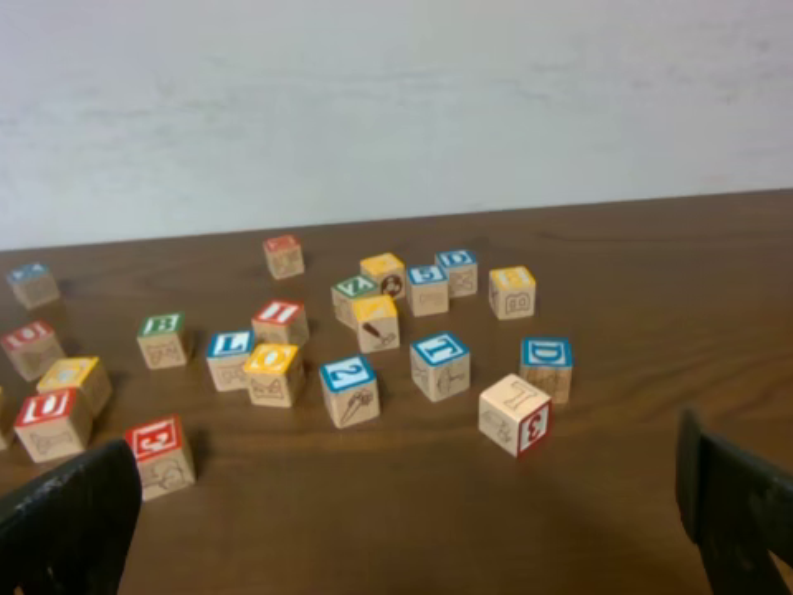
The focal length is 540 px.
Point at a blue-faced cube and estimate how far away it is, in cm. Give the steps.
Pixel: (440, 366)
Opposite edges: (431, 336), (451, 396)
Size in pixels = √((451 − 431)² + (396 − 336)²) = 63 px
True size ≈ 4.1 cm
Depth = focal length × true size / size in pixels = 540 × 4.1 / 63 = 35.1 cm
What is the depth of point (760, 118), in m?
0.590
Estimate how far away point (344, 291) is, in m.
0.422
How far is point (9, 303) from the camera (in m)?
0.506
